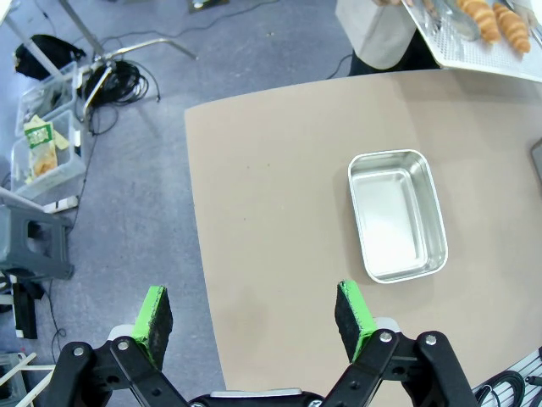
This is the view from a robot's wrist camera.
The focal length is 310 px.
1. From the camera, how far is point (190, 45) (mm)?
1629mm.
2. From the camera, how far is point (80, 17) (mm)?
1871mm.
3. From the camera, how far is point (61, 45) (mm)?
1601mm.
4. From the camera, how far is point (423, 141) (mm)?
470mm.
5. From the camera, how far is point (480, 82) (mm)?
490mm.
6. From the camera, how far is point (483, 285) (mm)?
407mm.
